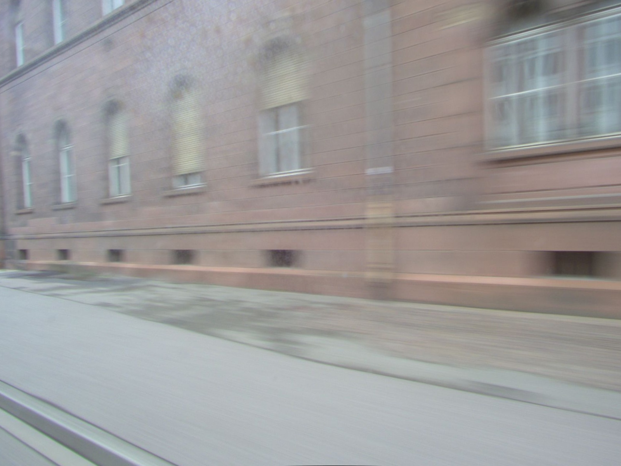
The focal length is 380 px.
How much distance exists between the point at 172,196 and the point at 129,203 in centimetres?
196

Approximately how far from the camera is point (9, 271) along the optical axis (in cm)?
1446

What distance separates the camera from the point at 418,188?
6.34m

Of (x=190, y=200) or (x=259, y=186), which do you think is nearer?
(x=259, y=186)

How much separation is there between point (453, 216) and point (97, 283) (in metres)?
8.73

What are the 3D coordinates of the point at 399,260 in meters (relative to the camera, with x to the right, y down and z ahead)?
(1.53, 0.45, 6.44)

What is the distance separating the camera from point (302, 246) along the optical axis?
764 cm

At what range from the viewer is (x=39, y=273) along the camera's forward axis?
13.0m

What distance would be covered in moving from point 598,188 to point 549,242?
3.30 feet

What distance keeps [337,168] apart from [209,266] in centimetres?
402

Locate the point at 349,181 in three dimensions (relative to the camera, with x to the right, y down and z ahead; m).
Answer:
(0.73, -0.92, 7.12)

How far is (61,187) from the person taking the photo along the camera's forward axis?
46.0 ft

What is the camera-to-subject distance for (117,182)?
12347 millimetres

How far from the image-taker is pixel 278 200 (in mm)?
8100

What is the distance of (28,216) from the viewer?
15.2m

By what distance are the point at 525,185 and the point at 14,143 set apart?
59.1ft

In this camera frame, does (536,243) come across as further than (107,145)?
No

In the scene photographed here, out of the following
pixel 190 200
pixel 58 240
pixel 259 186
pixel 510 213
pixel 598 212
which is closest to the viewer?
pixel 598 212

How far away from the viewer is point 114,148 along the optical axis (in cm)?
1215

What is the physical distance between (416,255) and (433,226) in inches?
21.3

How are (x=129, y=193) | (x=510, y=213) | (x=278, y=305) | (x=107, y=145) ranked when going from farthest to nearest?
(x=107, y=145)
(x=129, y=193)
(x=278, y=305)
(x=510, y=213)

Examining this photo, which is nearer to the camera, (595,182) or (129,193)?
(595,182)

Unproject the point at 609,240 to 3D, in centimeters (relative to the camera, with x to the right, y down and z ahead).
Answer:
(392, 10, 477)
